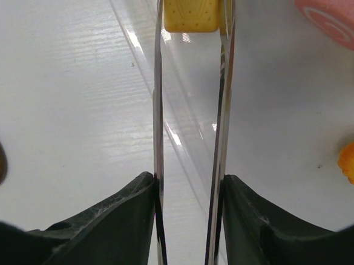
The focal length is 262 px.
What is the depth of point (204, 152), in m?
0.221
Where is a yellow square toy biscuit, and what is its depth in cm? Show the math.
Pixel: (191, 15)
Opposite edges: (163, 16), (221, 16)
Size in pixels = 221 - 163 = 58 px
Actual size ≈ 3.8 cm
Depth = focal length × actual size / size in pixels = 262 × 3.8 / 58 = 17.2 cm
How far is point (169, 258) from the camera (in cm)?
27.7
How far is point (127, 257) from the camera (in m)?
0.087
